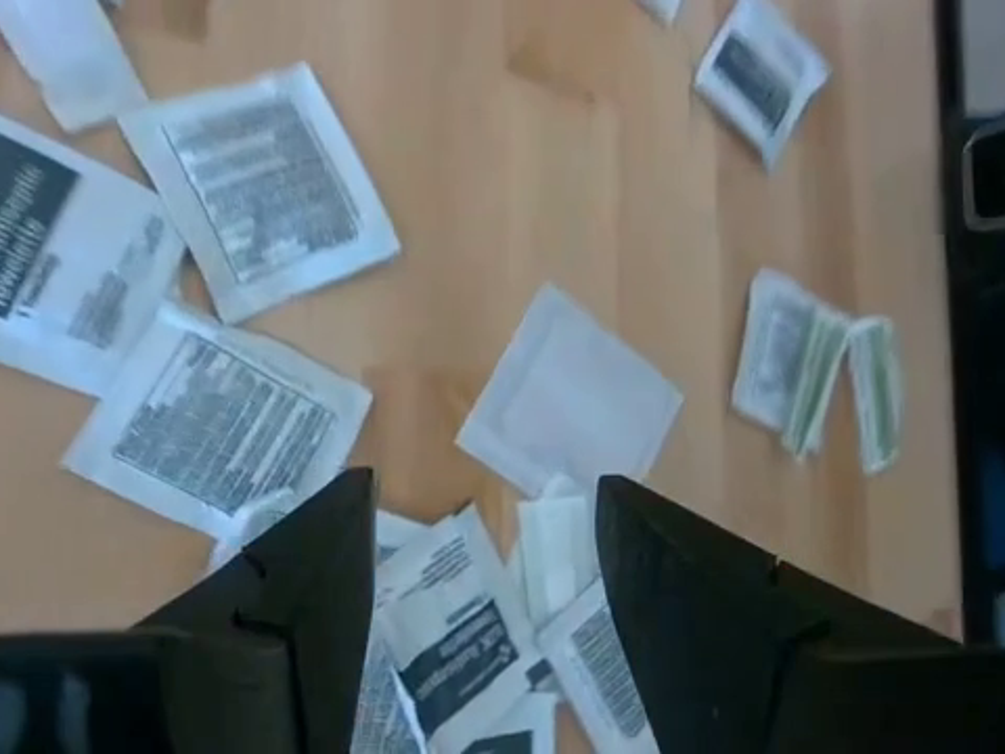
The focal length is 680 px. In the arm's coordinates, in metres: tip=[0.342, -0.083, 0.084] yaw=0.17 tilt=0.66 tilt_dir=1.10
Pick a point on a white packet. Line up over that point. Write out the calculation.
White packet: pixel (15, 258)
Spot straight below the gripper: (349, 499)
Offset right in the picture ≈ -0.080 m
Offset up in the picture ≈ 0.052 m
Picture right, in the arm's axes = (cos(yaw), sin(yaw)) = (cos(0.17), sin(0.17)) = (0.986, 0.169)
Picture up, in the arm's axes = (-sin(yaw), cos(yaw)) = (-0.169, 0.986)
Move = offset right · picture right + offset up · picture up = -0.080 · (0.986, 0.169) + 0.052 · (-0.169, 0.986) = (-0.088, 0.038) m
New position = tip + move = (0.342, -0.083) + (-0.088, 0.038) = (0.254, -0.045) m
Length of the move = √((-0.088)² + 0.038²) = 0.096 m
Lined up to begin with (within 0.02 m)? 0.096 ≥ 0.02, so no
